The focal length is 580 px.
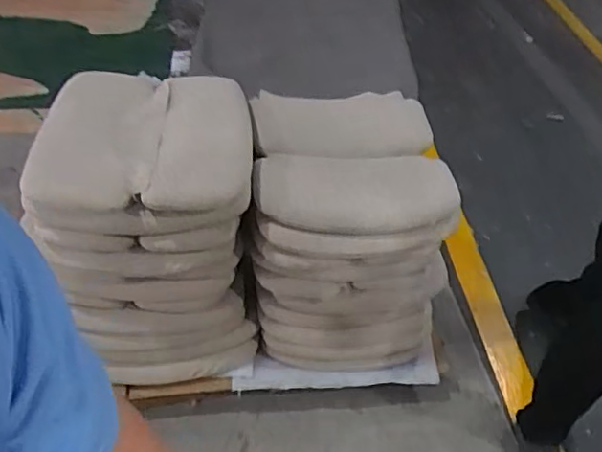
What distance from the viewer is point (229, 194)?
1105 mm

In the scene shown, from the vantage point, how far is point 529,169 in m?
2.368

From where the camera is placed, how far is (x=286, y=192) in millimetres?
1281

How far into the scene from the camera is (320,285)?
4.469 ft

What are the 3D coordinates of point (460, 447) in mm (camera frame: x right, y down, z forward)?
(424, 588, 1541)

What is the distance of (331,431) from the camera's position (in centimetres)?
155.9

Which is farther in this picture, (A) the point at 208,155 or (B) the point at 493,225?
(B) the point at 493,225

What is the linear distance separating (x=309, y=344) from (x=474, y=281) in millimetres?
779

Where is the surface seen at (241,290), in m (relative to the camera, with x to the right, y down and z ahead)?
(-0.144, 0.157, 1.414)

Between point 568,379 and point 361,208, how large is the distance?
794mm

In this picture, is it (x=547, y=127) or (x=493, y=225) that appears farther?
(x=547, y=127)

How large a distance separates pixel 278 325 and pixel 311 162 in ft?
1.358

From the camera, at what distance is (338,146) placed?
1.391 metres

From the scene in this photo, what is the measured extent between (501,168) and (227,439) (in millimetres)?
1589

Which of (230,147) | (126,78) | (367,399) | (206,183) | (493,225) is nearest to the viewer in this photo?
(206,183)

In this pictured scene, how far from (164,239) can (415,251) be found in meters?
0.546

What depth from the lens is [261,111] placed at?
1.420 metres

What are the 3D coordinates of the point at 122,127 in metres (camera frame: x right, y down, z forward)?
(-0.403, -0.221, 1.307)

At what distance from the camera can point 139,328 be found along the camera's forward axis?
1.385 meters

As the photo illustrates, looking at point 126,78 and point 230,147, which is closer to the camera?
point 230,147

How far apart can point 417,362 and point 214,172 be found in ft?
2.576

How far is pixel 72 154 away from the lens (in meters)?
1.178

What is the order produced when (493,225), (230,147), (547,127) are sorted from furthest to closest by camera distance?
1. (547,127)
2. (493,225)
3. (230,147)
